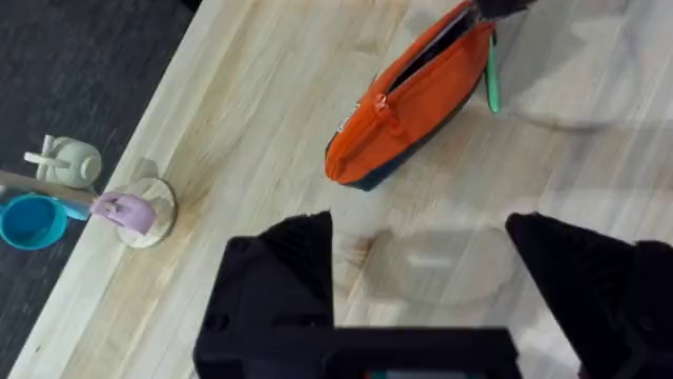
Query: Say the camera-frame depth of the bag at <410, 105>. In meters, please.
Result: 0.380 meters
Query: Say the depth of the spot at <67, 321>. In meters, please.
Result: 0.554 meters
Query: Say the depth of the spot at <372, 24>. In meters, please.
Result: 0.495 meters
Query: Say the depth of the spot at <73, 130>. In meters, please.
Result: 1.885 meters
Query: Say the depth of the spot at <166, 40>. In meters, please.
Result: 1.817 meters
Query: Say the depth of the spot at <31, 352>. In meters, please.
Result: 0.563 meters
